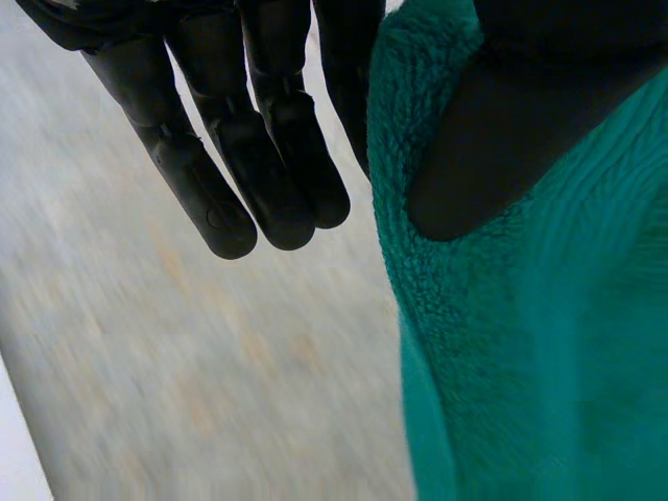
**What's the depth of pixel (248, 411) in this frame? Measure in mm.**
about 465 mm

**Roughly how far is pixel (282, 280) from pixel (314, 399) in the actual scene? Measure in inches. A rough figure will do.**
about 6 in

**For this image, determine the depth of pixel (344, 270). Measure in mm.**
about 497 mm

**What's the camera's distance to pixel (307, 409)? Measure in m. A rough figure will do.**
about 0.46 m

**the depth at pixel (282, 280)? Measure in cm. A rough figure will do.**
about 49 cm

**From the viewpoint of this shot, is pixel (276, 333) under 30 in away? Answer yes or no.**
yes

